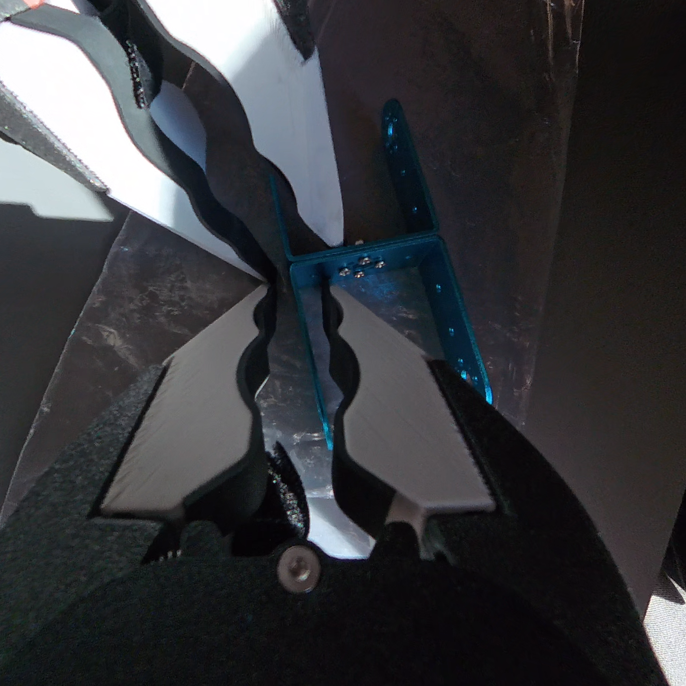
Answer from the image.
**Question:** Where along the depth axis is the spot at pixel (327, 508), counting from the camera (centimeters)? Return JSON.
**Answer:** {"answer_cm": 14.3}

**Question:** Let me know how far beyond the spot at pixel (276, 89) the spot at pixel (661, 648) sits along the viewing direction. [centimeters] Return JSON.
**Answer:** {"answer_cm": 20.2}

**Question:** Work out which of the spot at pixel (568, 170) and the spot at pixel (132, 1) is closer to the camera. Return JSON.
**Answer:** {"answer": "spot at pixel (132, 1)"}

**Question:** Estimate the distance from the camera to the spot at pixel (634, 553). [centimeters] Return JSON.
**Answer:** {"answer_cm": 15.7}

